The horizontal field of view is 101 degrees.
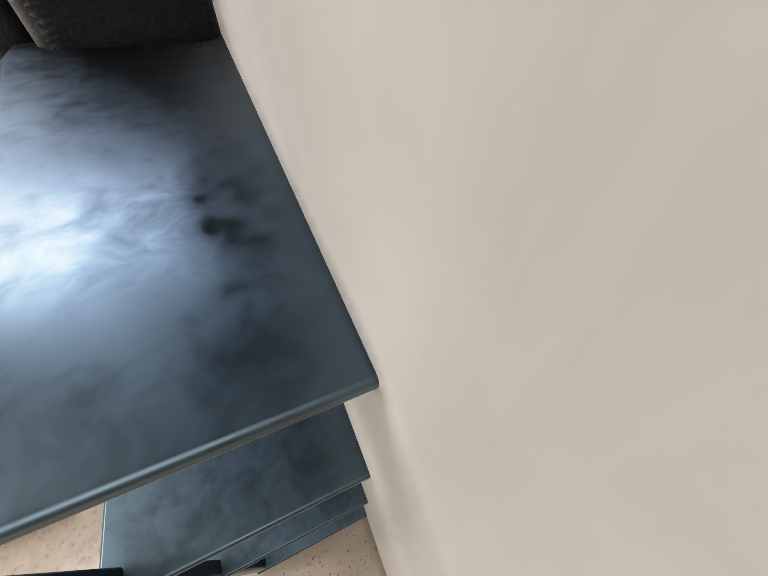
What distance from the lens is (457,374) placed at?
5.29 inches

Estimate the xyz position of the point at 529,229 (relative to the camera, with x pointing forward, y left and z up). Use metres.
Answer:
(0.075, -0.034, 0.014)

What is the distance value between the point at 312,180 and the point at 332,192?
0.240 feet

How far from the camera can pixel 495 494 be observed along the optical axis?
13.5 cm

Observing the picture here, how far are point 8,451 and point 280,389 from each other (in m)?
0.199

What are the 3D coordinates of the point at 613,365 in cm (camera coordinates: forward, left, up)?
(6.5, -4.7, -1.6)

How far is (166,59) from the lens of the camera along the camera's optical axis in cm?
78.9

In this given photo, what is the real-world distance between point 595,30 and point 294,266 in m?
0.351

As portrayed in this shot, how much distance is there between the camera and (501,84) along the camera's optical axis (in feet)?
0.230

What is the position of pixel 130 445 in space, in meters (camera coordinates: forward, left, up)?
(0.247, 0.196, -0.122)

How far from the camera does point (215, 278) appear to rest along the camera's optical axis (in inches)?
14.00

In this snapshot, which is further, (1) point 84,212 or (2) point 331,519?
(2) point 331,519

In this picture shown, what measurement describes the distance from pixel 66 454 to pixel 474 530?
29.7cm

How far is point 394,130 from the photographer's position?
122 millimetres

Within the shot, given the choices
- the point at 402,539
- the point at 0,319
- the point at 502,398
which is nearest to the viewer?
the point at 502,398

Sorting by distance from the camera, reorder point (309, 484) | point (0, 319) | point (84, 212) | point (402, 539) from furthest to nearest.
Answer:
point (309, 484) → point (402, 539) → point (84, 212) → point (0, 319)

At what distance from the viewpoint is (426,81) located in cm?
9.5

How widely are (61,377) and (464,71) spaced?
0.384 metres

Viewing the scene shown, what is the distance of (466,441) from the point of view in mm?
147

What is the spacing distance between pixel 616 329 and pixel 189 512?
32.49 inches

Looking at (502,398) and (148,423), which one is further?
(148,423)

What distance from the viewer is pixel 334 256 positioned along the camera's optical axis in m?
0.316

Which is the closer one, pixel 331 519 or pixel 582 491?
pixel 582 491
